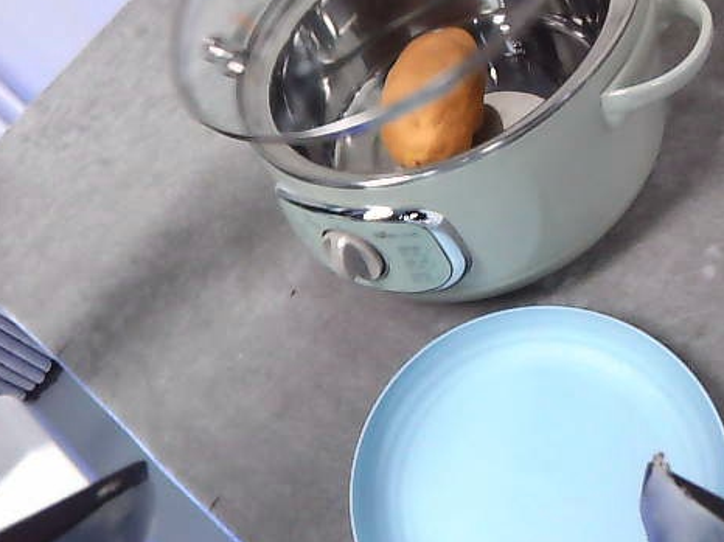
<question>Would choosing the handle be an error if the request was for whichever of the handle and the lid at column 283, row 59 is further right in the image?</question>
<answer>no</answer>
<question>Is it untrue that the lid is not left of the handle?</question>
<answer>yes</answer>
